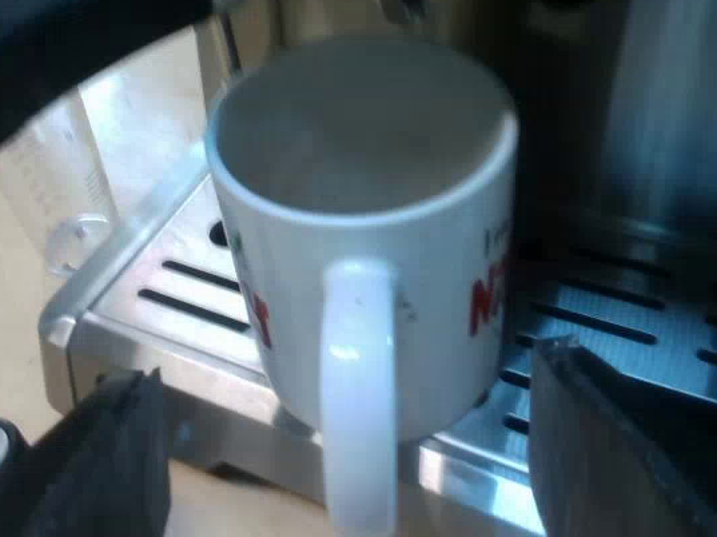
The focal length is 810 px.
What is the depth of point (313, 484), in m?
0.274
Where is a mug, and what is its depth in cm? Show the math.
Position in the image: (363, 203)
Opposite edges: (337, 38), (435, 431)
Size in pixels = sqrt((435 - 337)**2 + (431 - 38)**2) = 405 px
Actual size ~ 12.1 cm
Distance = focal length * actual size / size in pixels = 810 * 12.1 / 405 = 24.2 cm
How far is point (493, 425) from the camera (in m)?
0.252
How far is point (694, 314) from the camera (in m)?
0.276
